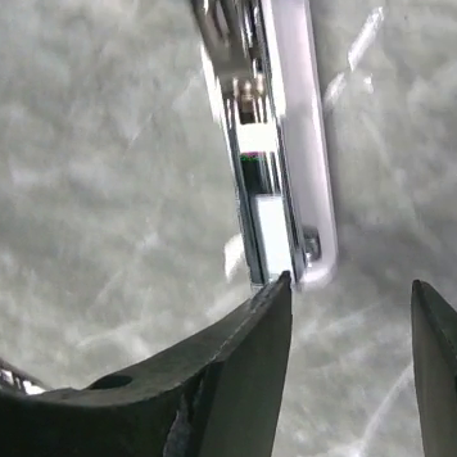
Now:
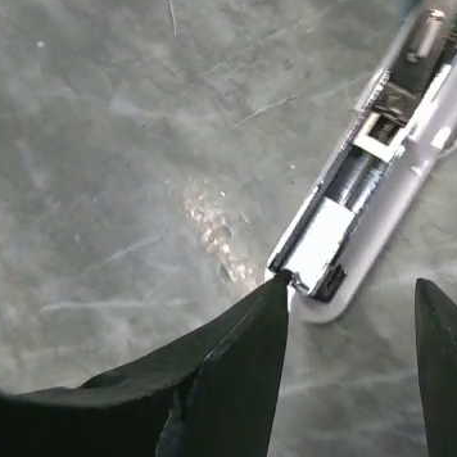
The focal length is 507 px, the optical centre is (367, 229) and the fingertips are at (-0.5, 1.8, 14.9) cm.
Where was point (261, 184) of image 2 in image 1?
[175, 201]
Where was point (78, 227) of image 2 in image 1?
[60, 284]
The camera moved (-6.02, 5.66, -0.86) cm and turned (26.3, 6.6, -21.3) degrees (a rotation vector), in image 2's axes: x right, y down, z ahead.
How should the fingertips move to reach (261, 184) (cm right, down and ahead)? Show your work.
Same point in image 1: (175, 201)
Lens distortion: small
Corrected for the turn = (175, 201) rotated by (-26.3, -6.6, 21.3) degrees = (74, 354)
Disparity in x = 74 - 261 = -187 px
Pixels from centre = 74 - 367 = -293 px
Depth = (focal length * move right - pixels from centre * move ahead) / disparity = (507 * (-6.02) - (-293) * (-0.86)) / (-187) = (-3052.14 - 251.98) / (-187) = -3304.12 / (-187) = 17.7 cm
Right of the camera = (x - centre x) * depth / focal length = (261 - 367) * 17.7 / 507 = -3.7 cm
Down from the camera = (y - centre y) * depth / focal length = (184 - 229) * 17.7 / 507 = -1.6 cm
Offset = (right, down, depth) - fingertips = (-3.7, -1.6, 17.7) - (-0.5, 1.8, 14.9) = (-3.2, -3.4, 2.8) cm
Is that point where the fingertips would close? no
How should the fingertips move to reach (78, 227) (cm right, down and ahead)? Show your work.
Same point in image 1: (60, 284)
Lens distortion: small
Corrected for the turn = (60, 284) rotated by (-26.3, -6.6, 21.3) degrees = (-116, 397)
Disparity in x = -116 - 78 = -194 px
Pixels from centre = -116 - 367 = -483 px
Depth = (focal length * move right - pixels from centre * move ahead) / disparity = (507 * (-6.02) - (-483) * (-0.86)) / (-194) = (-3052.14 - 415.38) / (-194) = -3467.52 / (-194) = 17.9 cm
Right of the camera = (x - centre x) * depth / focal length = (78 - 367) * 17.9 / 507 = -10.2 cm
Down from the camera = (y - centre y) * depth / focal length = (227 - 229) * 17.9 / 507 = -0.1 cm
Offset = (right, down, depth) - fingertips = (-10.2, -0.1, 17.9) - (-0.5, 1.8, 14.9) = (-9.7, -1.9, 3.0) cm
Is that point where the fingertips would close? no
